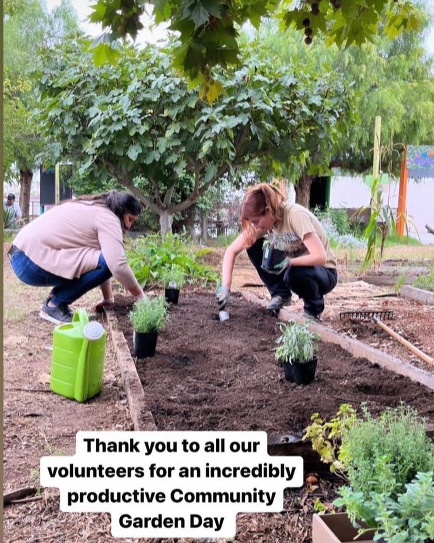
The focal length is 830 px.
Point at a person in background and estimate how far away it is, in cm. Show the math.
Location: (77, 251)
Edge pixels: (35, 286), (137, 200)
Size in the image = √((137 − 35)² + (286 − 200)²) = 133 px
Real size ≈ 68.2 cm
Depth = focal length × real size ÷ size in the image = 830 × 68.2 ÷ 133 = 425.6 cm
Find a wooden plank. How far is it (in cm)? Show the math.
Location: (130, 378)
Edge pixels: (108, 309), (146, 430)
Size in the image = √((146 − 108)² + (430 − 309)²) = 127 px
Real size ≈ 68.2 cm
Depth = focal length × real size ÷ size in the image = 830 × 68.2 ÷ 127 = 445.7 cm
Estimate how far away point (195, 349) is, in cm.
497.0
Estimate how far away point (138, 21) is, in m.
3.564
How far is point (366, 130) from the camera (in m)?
4.089
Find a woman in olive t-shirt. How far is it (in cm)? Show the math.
Location: (299, 251)
Edge pixels: (246, 192), (322, 311)
Size in the image = √((322 − 246)² + (311 − 192)²) = 141 px
Real size ≈ 73.7 cm
Depth = focal length × real size ÷ size in the image = 830 × 73.7 ÷ 141 = 433.8 cm
